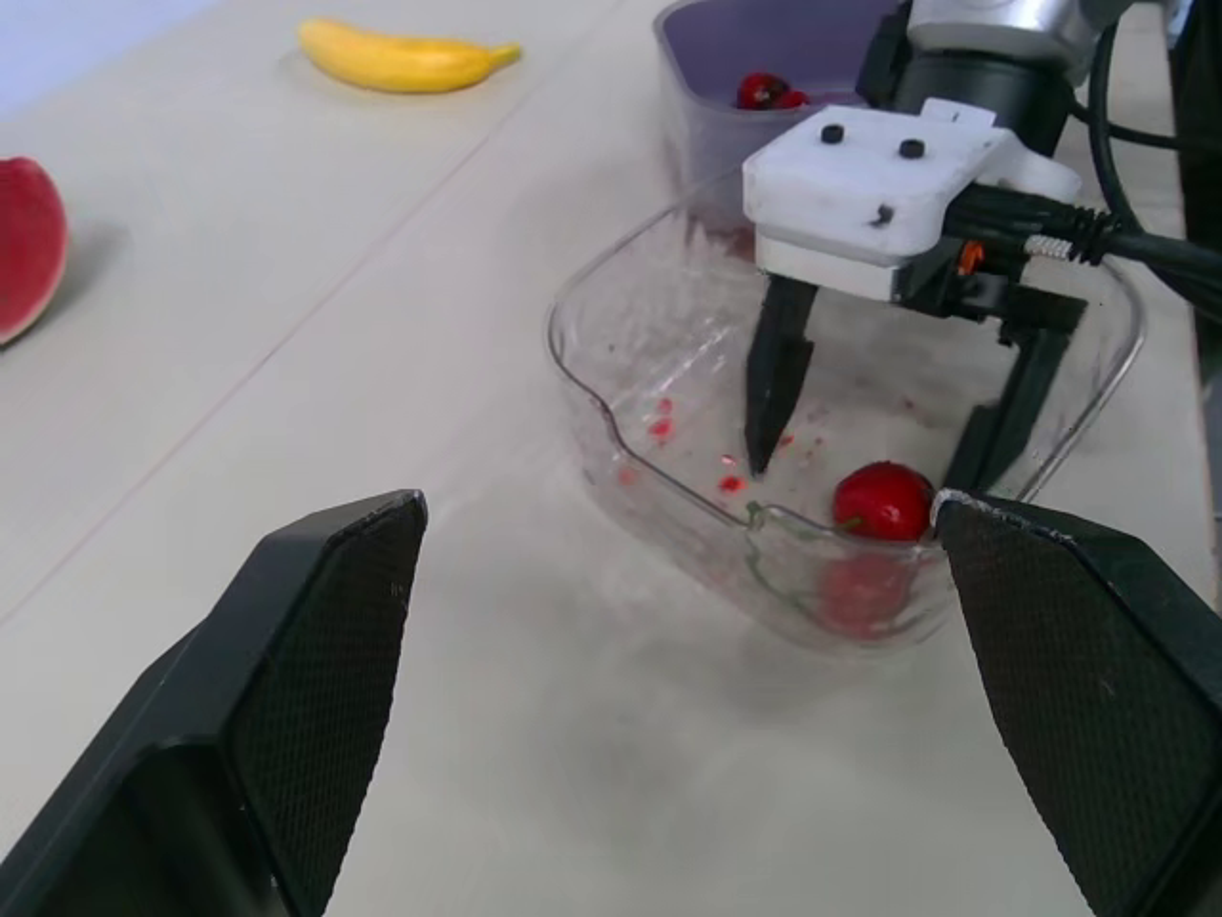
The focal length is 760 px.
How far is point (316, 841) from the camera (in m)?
0.07
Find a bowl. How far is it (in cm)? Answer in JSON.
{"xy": [652, 329], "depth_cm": 32.9}
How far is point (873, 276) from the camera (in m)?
0.16
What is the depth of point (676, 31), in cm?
40.3
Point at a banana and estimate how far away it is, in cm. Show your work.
Pixel: (363, 58)
Endpoints: (402, 91), (410, 36)
Apparent size = sqrt((410 - 402)^2 + (91 - 36)^2) = 56 px
True size ≈ 3.8 cm
Depth = focal length * true size / apparent size = 760 * 3.8 / 56 = 51.6 cm
